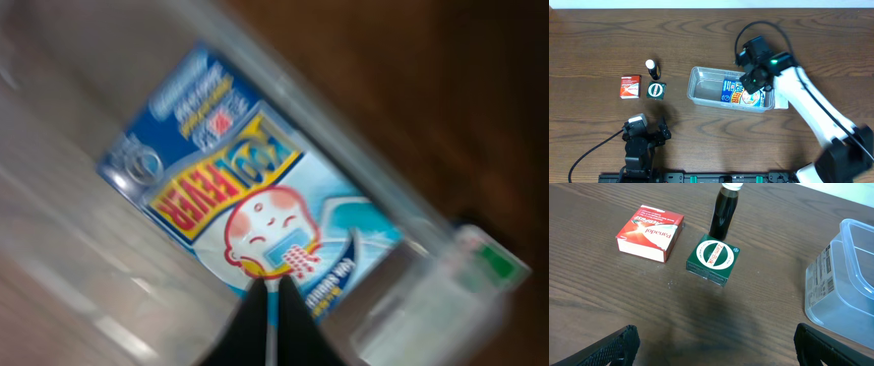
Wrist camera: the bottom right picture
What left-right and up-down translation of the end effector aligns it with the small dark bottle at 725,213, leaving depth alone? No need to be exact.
It needs 2 centimetres to the right and 5 centimetres up.

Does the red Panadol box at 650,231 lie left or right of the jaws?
That's left.

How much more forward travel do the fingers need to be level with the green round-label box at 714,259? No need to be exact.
15 centimetres more.

